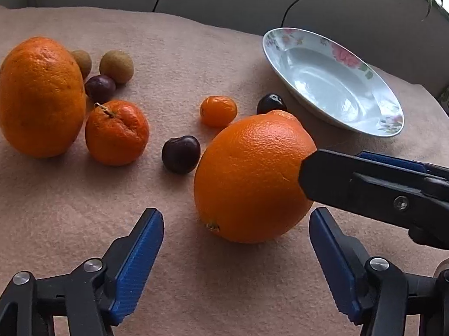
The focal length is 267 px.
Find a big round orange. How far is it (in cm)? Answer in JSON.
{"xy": [254, 180], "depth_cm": 11.4}
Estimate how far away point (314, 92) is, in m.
0.272
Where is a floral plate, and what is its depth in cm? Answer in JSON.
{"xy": [356, 115], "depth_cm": 27.2}
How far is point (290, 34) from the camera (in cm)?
29.7
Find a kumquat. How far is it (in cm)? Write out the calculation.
Position in the image: (218, 112)
Edge pixels: (198, 113), (237, 113)
Apparent size = 237 - 198 = 39 px
True size ≈ 2.9 cm
Depth = focal length × true size / apparent size = 267 × 2.9 / 39 = 19.9 cm
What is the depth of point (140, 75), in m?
0.212
